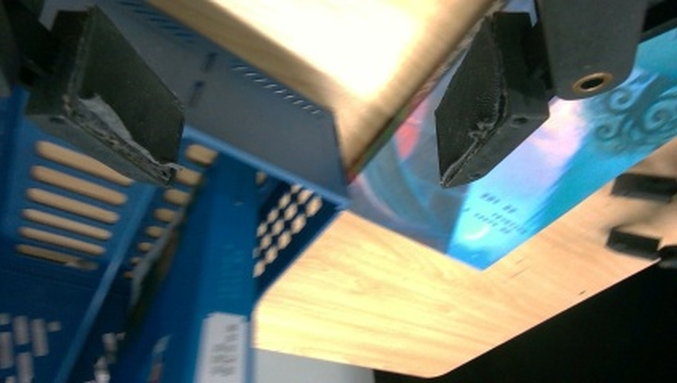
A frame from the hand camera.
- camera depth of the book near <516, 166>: 25.1 cm.
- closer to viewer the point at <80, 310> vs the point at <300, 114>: The point at <300, 114>.
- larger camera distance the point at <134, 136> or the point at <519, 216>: The point at <519, 216>.
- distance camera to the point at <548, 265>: 39.9 cm.
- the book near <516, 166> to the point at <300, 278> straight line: 23.2 cm.
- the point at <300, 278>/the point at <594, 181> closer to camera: The point at <594, 181>.
